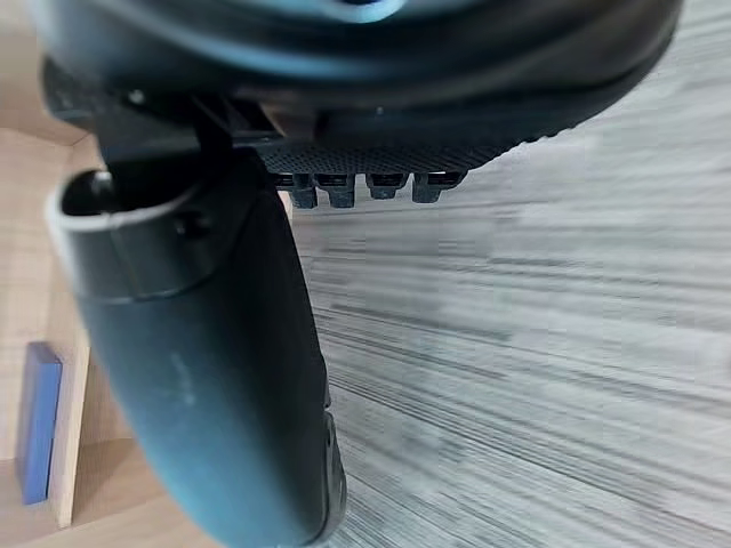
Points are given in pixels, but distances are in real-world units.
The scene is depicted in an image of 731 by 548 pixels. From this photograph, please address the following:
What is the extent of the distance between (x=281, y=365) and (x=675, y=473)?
0.60m

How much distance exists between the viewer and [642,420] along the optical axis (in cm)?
46.5

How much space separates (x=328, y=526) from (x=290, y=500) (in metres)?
0.02

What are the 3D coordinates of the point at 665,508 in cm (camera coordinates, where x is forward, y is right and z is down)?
(43.8, 38.0, 29.9)

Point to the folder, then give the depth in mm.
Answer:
(41,421), 685 mm

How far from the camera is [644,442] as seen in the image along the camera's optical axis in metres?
0.46

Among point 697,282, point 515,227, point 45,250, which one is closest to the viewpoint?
point 697,282

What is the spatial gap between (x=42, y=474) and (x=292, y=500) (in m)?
0.97

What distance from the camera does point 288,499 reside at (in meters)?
0.08

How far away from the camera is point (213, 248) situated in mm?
51

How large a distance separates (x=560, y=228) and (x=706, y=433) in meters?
0.33

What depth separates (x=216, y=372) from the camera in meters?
0.06

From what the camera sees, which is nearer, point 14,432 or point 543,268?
point 543,268

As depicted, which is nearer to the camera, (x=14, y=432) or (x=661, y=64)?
(x=661, y=64)

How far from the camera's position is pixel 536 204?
0.58 m

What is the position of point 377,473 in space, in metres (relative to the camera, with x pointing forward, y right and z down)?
(0.733, 0.010, 0.415)

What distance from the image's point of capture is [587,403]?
0.51 m

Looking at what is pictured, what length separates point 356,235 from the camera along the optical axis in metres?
0.84
